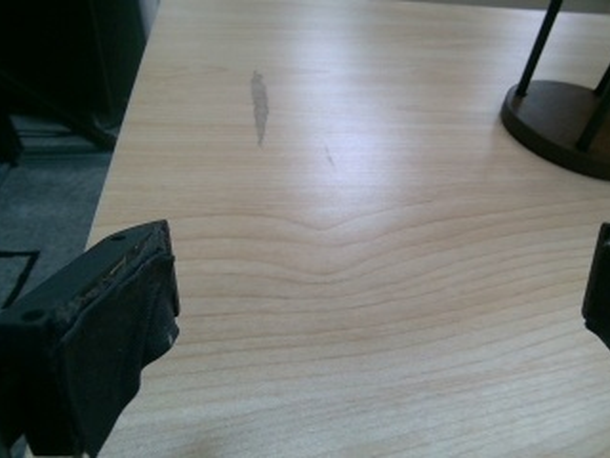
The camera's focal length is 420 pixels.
Q1. What's the camera depth reading for the point at 536,346? [m]
A1. 0.141 m

Q2. What depth would a depth sensor at the camera report for the point at 534,249? [m]
A2. 0.177 m

Q3. camera to the point at 161,201 distance pls
[m]
A3. 0.186 m

